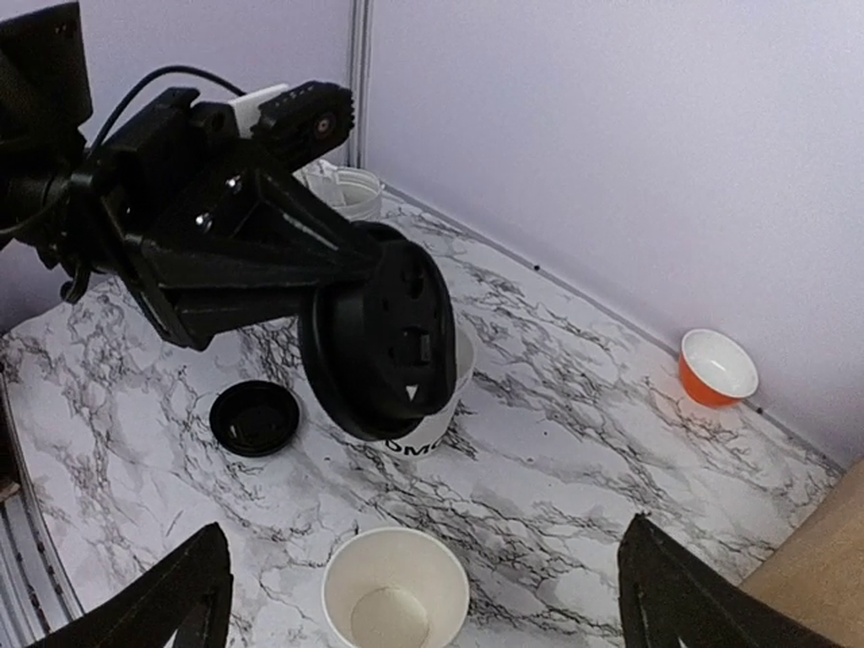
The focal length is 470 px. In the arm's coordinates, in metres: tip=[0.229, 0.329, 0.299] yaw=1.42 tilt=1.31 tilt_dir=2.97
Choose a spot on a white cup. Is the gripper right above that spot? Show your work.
White cup: at (394, 593)
Where the gripper would land: below the picture
Error right in the picture ≈ 0.003 m
Error up in the picture ≈ 0.069 m
Picture right, in the arm's axes = (cos(yaw), sin(yaw)) = (cos(1.42), sin(1.42)) = (0.150, 0.989)
Picture up, in the arm's axes = (-sin(yaw), cos(yaw)) = (-0.989, 0.150)
Move = error right × picture right + error up × picture up = 0.003 × (0.150, 0.989) + 0.069 × (-0.989, 0.150) = (-0.068, 0.013) m
New position = tip + move = (0.229, 0.329) + (-0.068, 0.013) = (0.161, 0.342) m
Distance to move = √((-0.068)² + 0.013²) = 0.069 m
Lined up (within 0.02 m)? 0.069 ≥ 0.02, so no
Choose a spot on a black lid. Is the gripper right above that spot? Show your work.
Black lid: at (257, 415)
Where the gripper would land: below the picture
Error right in the picture ≈ -0.145 m
Error up in the picture ≈ 0.241 m
Picture right, in the arm's axes = (cos(yaw), sin(yaw)) = (cos(1.42), sin(1.42)) = (0.150, 0.989)
Picture up, in the arm's axes = (-sin(yaw), cos(yaw)) = (-0.989, 0.150)
Move = error right × picture right + error up × picture up = -0.145 × (0.150, 0.989) + 0.241 × (-0.989, 0.150) = (-0.260, -0.107) m
New position = tip + move = (0.229, 0.329) + (-0.260, -0.107) = (-0.031, 0.222) m
Distance to move = √((-0.260)² + (-0.107)²) = 0.281 m
Lined up (within 0.02 m)? 0.281 ≥ 0.02, so no
